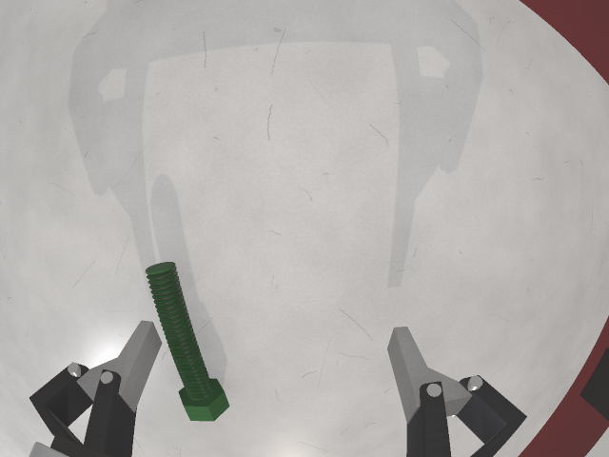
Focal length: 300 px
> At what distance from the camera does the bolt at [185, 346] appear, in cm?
About 9.8 centimetres
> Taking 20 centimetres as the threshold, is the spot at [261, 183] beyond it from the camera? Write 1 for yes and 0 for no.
0
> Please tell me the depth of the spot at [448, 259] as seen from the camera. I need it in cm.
About 11.1 centimetres
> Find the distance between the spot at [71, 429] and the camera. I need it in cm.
About 12.4 centimetres
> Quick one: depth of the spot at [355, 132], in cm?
About 10.0 centimetres
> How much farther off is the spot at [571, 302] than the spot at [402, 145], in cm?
About 2.1 centimetres
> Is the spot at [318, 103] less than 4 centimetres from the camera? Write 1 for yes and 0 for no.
0
